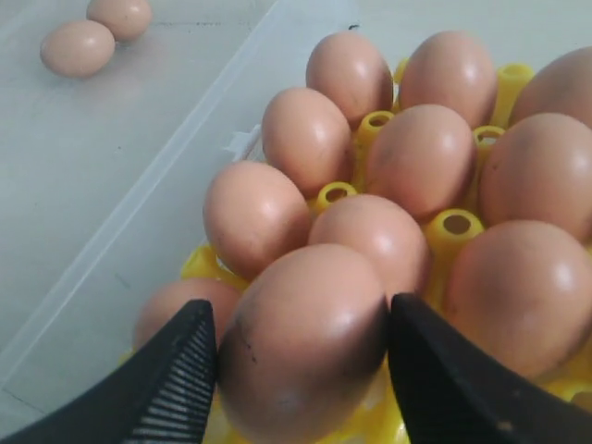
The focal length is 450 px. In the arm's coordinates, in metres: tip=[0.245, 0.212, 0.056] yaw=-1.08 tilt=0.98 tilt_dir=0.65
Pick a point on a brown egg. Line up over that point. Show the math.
Brown egg: at (296, 371)
Spot straight below the gripper: (300, 332)
Error right in the picture ~ 0.001 m
Error up in the picture ~ -0.013 m
Picture right, in the arm's axes = (cos(yaw), sin(yaw)) = (cos(-1.08), sin(-1.08)) = (0.471, -0.882)
Picture up, in the arm's axes = (-sin(yaw), cos(yaw)) = (0.882, 0.471)
Move = error right * picture right + error up * picture up = 0.001 * (0.471, -0.882) + (-0.013) * (0.882, 0.471) = (-0.011, -0.007) m
New position = tip + move = (0.245, 0.212) + (-0.011, -0.007) = (0.234, 0.205) m
Distance to move = sqrt((-0.011)**2 + (-0.007)**2) = 0.013 m
Lined up already (within 0.02 m)? 0.013 < 0.02, so yes
